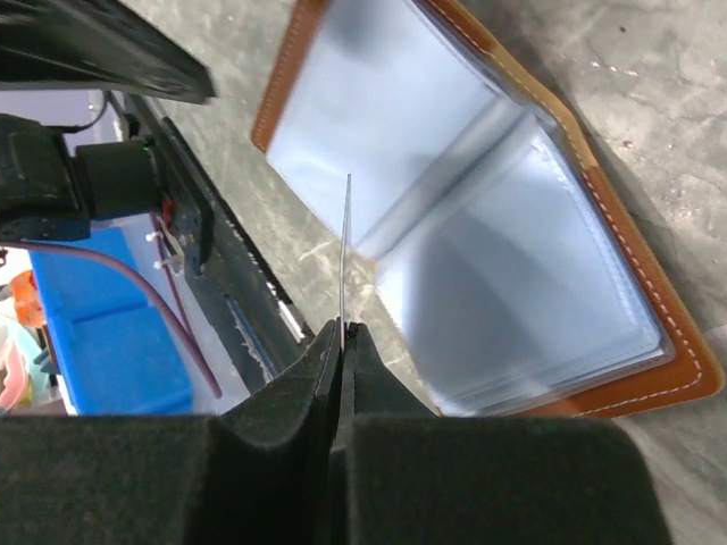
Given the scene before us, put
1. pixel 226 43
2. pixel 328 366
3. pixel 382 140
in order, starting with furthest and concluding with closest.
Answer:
1. pixel 226 43
2. pixel 382 140
3. pixel 328 366

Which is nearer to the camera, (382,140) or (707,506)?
(707,506)

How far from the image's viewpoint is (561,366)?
0.136 metres

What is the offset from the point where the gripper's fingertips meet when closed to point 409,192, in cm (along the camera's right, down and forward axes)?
(2.0, -4.4, 1.1)

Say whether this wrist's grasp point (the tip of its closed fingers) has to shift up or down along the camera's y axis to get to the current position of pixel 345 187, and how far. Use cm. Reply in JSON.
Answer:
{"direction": "up", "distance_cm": 4.9}

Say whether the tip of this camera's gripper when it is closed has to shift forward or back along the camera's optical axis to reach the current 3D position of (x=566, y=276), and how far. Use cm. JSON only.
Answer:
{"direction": "back", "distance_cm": 2.0}

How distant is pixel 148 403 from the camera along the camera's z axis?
1.734 ft

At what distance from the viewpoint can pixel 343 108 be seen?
0.530ft

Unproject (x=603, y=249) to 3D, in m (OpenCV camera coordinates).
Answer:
(0.058, -0.006, 0.119)

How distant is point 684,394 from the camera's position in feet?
0.373

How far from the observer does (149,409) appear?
1.735 feet

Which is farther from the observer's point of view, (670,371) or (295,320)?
(295,320)

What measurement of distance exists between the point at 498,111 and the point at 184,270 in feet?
1.268

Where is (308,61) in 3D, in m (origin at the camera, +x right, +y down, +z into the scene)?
(-0.018, -0.069, 0.161)

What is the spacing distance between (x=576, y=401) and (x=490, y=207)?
2.38 inches

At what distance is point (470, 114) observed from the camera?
13.3 centimetres

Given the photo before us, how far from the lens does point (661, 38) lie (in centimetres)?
10.6

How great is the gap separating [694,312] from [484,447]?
0.108 m

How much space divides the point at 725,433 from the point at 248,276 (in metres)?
0.281

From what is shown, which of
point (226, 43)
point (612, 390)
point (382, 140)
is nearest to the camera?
point (612, 390)

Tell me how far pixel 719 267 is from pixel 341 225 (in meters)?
0.123

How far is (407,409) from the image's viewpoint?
8.1cm

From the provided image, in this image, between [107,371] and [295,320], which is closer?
[295,320]

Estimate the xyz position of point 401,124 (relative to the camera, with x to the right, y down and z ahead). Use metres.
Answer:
(0.012, -0.045, 0.149)

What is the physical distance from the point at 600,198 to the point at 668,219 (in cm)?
1.6

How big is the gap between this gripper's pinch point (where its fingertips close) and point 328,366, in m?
0.045

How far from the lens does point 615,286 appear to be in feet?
0.388
